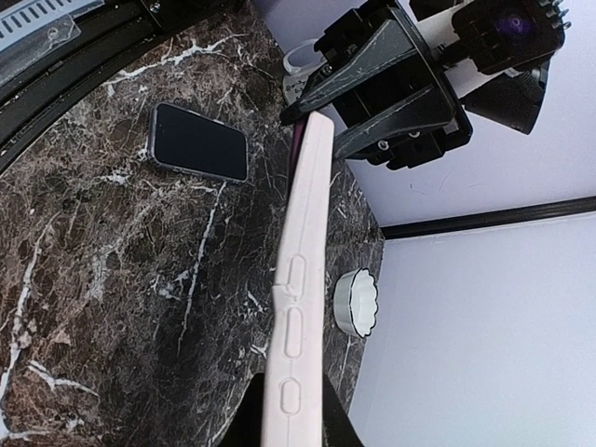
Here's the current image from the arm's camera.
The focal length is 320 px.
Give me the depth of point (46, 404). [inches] About 7.1 in
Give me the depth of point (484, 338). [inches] About 22.7 in
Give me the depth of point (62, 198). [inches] About 8.9 in
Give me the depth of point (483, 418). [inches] About 18.3 in
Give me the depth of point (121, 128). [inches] About 11.0 in
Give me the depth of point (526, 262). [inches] About 24.7 in
